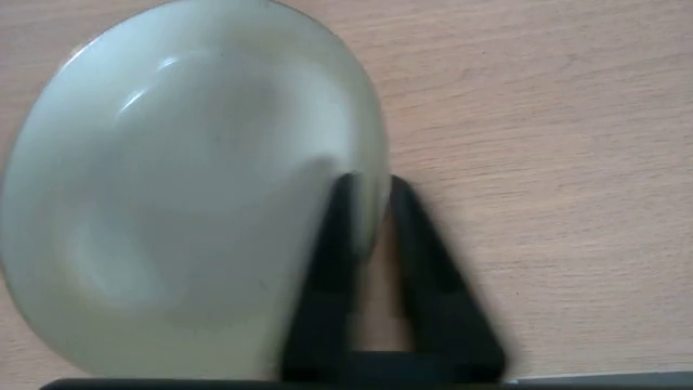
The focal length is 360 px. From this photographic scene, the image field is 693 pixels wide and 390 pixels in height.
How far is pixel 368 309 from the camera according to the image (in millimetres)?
136

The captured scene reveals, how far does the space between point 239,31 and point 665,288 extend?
0.201 metres

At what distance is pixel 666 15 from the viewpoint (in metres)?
0.174

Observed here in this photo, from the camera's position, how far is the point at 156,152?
15.7 centimetres

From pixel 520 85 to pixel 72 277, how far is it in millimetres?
218

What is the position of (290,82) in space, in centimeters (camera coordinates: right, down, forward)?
(-2.4, -4.8, 15.4)

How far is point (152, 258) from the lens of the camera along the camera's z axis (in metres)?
0.151

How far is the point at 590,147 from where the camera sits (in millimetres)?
157

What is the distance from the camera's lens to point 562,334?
0.135m

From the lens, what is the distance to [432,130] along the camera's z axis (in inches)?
6.60

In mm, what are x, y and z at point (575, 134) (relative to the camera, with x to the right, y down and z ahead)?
(105, -27, 160)

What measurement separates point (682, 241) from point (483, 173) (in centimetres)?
8.0

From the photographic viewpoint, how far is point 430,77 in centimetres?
17.4

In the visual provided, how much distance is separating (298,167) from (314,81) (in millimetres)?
38

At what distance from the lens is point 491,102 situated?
0.169m

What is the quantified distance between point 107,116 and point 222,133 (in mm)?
53

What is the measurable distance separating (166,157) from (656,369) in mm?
211

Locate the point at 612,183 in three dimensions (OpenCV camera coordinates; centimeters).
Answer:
(11.5, -0.4, 15.1)
